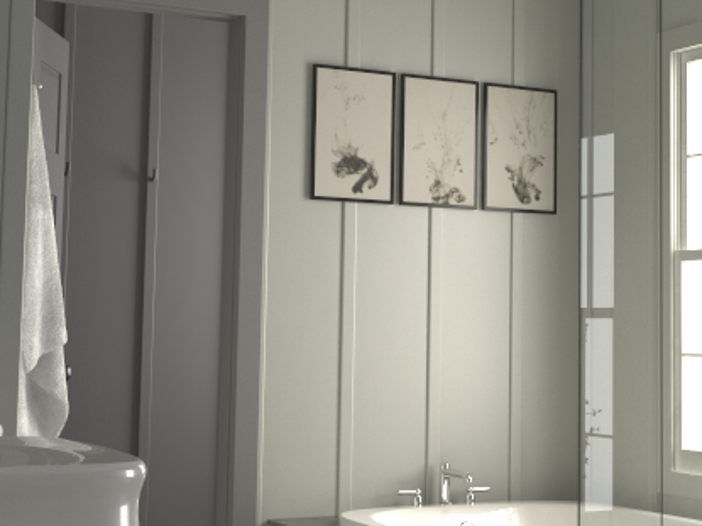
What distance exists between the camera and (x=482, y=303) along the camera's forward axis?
17.5 feet

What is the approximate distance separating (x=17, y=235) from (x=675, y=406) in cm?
157

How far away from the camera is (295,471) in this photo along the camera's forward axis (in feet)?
16.3

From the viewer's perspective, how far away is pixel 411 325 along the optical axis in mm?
5190

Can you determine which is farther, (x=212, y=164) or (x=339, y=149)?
(x=212, y=164)

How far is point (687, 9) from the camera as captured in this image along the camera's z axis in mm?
3154

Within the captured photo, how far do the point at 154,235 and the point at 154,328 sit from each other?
1.24 feet

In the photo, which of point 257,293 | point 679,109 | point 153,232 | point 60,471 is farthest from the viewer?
point 153,232

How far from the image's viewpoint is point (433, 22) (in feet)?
17.3

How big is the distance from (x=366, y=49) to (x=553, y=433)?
1547 millimetres

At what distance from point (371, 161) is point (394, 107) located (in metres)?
0.21

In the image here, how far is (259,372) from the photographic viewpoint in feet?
16.1

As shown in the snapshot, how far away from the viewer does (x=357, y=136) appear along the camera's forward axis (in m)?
5.11

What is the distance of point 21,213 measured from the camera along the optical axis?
11.7ft

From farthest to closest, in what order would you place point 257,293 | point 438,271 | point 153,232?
point 153,232
point 438,271
point 257,293

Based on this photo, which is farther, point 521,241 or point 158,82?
point 158,82

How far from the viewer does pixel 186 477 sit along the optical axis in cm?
620

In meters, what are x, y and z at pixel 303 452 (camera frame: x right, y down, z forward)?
(-0.15, 0.62, 4.99)

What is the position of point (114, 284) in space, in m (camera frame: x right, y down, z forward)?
(-0.95, 0.09, 6.08)

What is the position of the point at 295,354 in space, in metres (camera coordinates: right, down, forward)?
(-0.18, 0.30, 4.99)

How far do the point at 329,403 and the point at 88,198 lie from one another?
1.58 meters

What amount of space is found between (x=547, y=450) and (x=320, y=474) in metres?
0.91

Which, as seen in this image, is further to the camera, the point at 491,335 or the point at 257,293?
the point at 491,335
